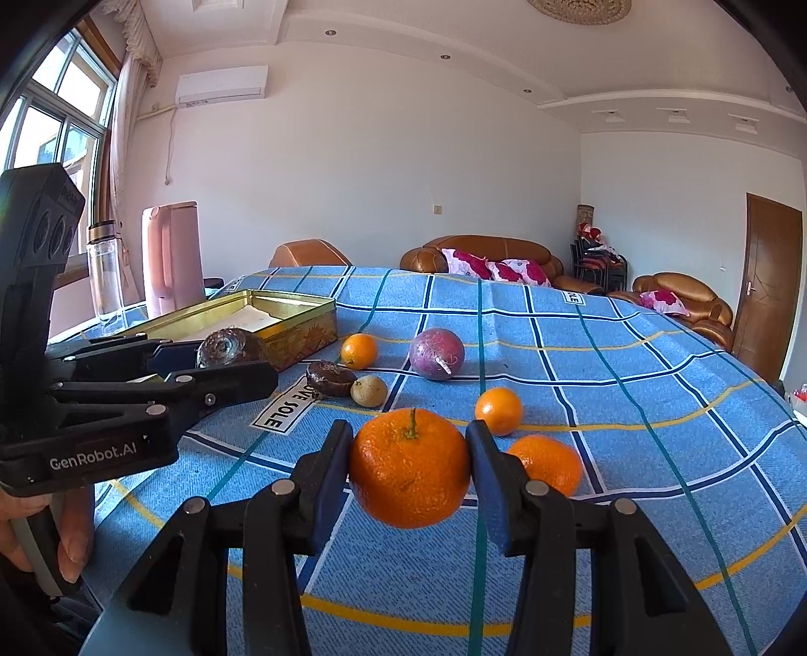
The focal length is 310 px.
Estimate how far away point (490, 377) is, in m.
0.295
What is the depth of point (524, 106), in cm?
277.9
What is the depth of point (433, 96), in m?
2.342
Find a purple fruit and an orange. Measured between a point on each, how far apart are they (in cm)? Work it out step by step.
Purple fruit: pixel (435, 351), depth ≈ 27.3 cm
Orange: pixel (410, 461), depth ≈ 9.4 cm
Gap in the image plane ≈ 4.0 cm
Depth gap = 27.3 − 9.4 = 17.9 cm
Straight-line distance = √(gap in the image plane² + depth gap²) = √(4.0² + 17.9²) = 18.3 cm
